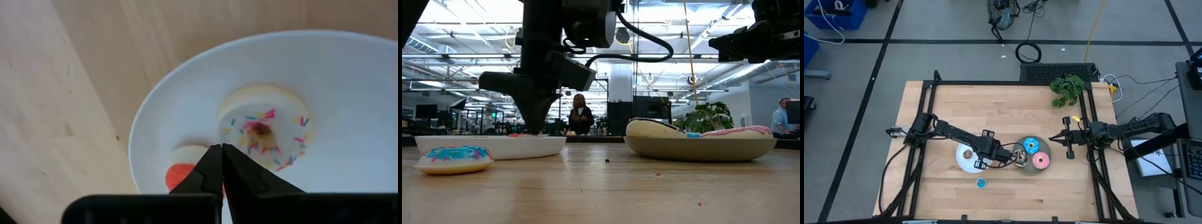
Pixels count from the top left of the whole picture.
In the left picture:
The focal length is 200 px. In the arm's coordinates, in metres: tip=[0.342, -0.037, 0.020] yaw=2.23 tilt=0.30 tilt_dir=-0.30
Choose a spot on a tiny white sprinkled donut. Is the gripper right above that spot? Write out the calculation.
Tiny white sprinkled donut: pixel (267, 127)
Going straight down, the gripper lands at: (224, 129)
Offset right in the image ≈ 0.025 m
Offset up in the image ≈ 0.005 m
Image right, in the arm's axes = (cos(yaw), sin(yaw)) = (cos(2.23), sin(2.23)) = (-0.612, 0.790)
Image up, in the arm's axes = (-sin(yaw), cos(yaw)) = (-0.790, -0.612)
Move = offset right × image right + offset up × image up = 0.025 × (-0.612, 0.790) + 0.005 × (-0.790, -0.612) = (-0.019, 0.017) m
Target = tip + move = (0.342, -0.037) + (-0.019, 0.017) = (0.323, -0.020) m
Length of the move = √((-0.019)² + 0.017²) = 0.025 m
Lined up (within 0.02 m)? 0.025 ≥ 0.02, so no
